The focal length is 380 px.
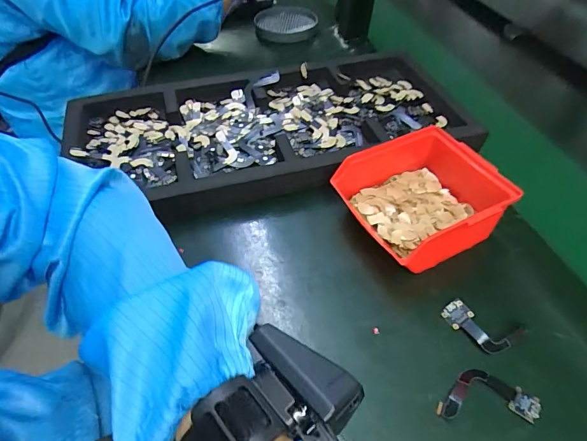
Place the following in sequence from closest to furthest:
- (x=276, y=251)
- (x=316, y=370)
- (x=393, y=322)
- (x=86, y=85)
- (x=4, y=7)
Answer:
(x=316, y=370) → (x=393, y=322) → (x=276, y=251) → (x=4, y=7) → (x=86, y=85)

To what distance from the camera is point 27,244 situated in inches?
9.07

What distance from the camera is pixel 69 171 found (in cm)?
27.0

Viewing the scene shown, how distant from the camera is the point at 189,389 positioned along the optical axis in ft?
0.584

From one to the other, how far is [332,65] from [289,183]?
23.9 cm

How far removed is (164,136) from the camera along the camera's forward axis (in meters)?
0.471

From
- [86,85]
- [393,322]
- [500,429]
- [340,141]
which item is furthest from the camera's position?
[86,85]

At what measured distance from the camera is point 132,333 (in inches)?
7.69

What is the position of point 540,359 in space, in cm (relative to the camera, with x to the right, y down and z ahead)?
(20.1, 11.3, 31.2)

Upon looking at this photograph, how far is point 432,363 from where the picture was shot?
0.310 m

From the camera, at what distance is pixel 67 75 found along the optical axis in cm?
66.5

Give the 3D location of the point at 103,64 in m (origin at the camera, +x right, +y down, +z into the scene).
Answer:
(-0.316, -0.259, 0.636)

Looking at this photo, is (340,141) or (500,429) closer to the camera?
(500,429)

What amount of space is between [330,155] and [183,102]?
0.232 m

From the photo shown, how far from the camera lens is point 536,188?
133.7cm

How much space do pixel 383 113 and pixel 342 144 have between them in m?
0.082

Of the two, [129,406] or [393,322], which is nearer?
[129,406]

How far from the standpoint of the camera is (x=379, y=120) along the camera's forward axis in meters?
0.487

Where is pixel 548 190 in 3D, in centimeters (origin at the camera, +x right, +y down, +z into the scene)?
(89.0, -10.3, 133.5)

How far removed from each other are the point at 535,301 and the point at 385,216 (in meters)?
0.154

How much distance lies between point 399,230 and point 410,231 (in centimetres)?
1.1

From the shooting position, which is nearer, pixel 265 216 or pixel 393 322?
pixel 393 322

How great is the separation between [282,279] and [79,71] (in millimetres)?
561
